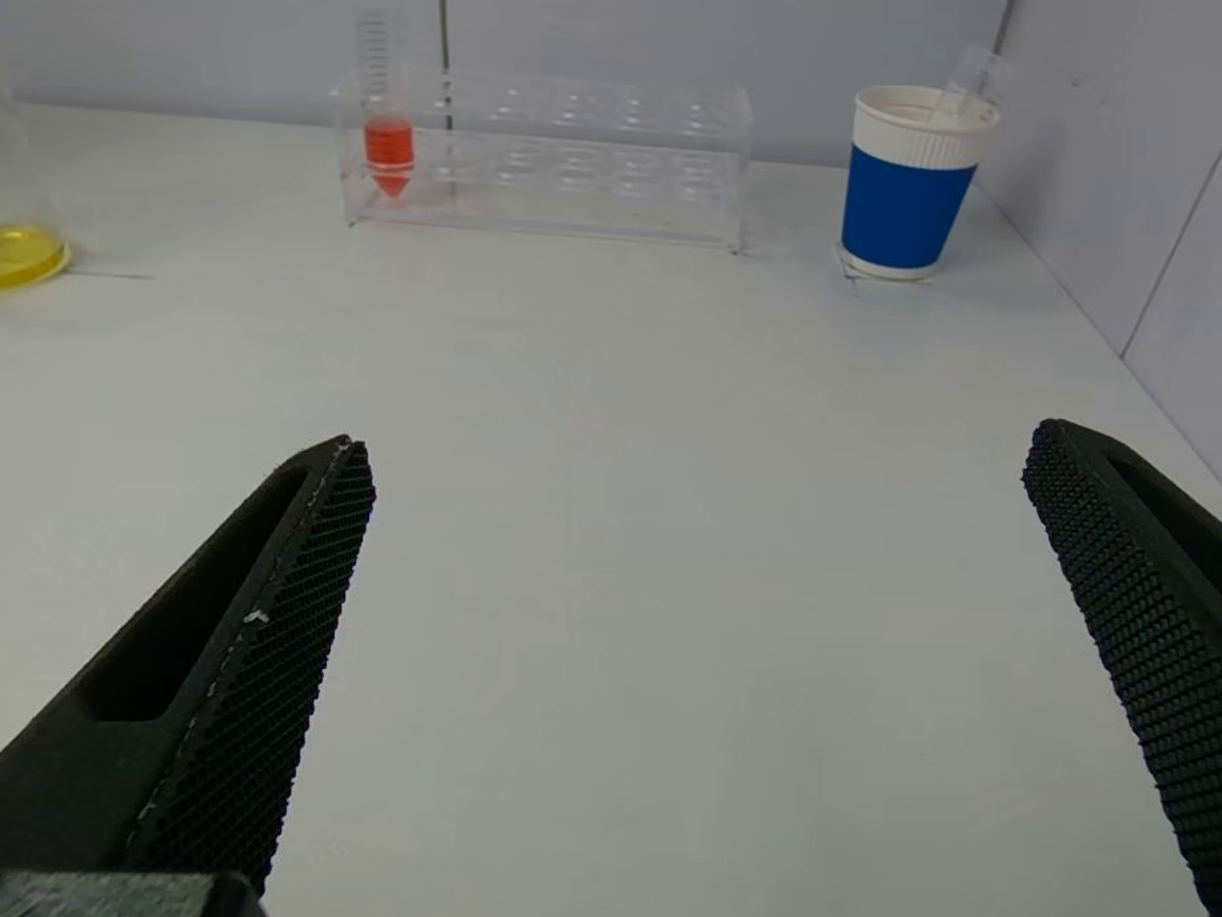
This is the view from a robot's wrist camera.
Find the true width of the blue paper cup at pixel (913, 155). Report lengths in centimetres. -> about 6 cm
